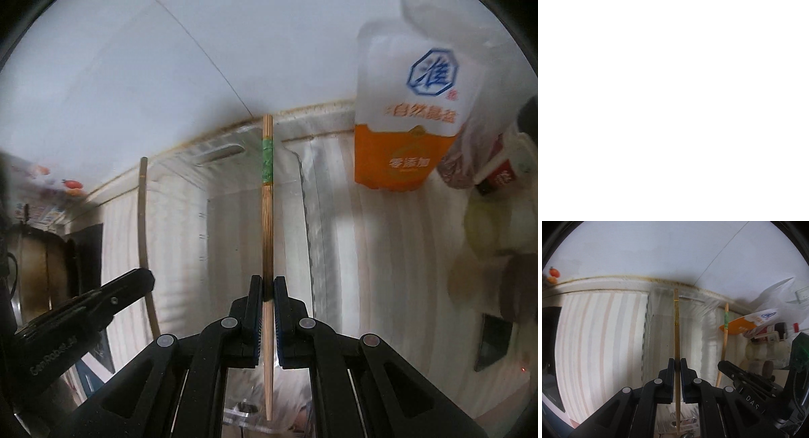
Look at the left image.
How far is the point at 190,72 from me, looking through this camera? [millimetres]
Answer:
roughly 145 mm
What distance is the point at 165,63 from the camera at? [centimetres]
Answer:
roughly 12.6 cm
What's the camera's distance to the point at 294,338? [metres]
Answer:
roughly 0.076 m
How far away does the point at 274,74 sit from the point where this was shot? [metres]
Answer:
roughly 0.159 m
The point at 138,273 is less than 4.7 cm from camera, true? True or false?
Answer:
false
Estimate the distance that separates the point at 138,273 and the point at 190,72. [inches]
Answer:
roughly 7.0 in
